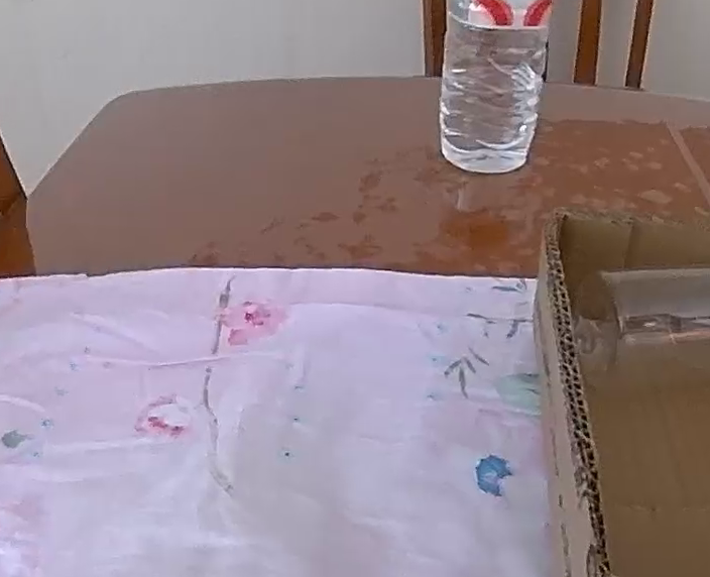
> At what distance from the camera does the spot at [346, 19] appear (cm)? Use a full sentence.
The range from the camera to the spot at [346, 19] is 125.4 cm.
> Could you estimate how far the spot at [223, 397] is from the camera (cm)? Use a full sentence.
The distance from the camera to the spot at [223, 397] is 33.4 cm.
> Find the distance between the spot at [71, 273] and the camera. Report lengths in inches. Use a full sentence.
The spot at [71, 273] sits 17.1 in from the camera.
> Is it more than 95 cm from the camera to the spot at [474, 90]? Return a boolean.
false
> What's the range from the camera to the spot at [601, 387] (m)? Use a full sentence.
From the viewpoint of this photo, the spot at [601, 387] is 0.311 m away.
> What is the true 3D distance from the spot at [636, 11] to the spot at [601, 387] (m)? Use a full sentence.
The actual distance between the spot at [636, 11] and the spot at [601, 387] is close to 1.008 m.
